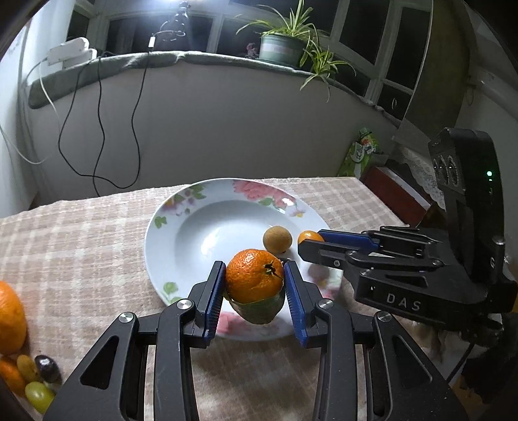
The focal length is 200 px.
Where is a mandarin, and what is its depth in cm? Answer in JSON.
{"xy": [254, 277], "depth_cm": 9.8}
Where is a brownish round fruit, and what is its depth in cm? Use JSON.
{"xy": [277, 240], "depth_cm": 18.4}
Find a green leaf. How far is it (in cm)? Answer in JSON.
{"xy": [170, 287], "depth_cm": 12.4}
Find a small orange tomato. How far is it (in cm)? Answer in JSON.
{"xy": [306, 234], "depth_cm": 16.2}
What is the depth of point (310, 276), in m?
0.167
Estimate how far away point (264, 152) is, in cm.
61.1
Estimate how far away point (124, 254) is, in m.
0.159
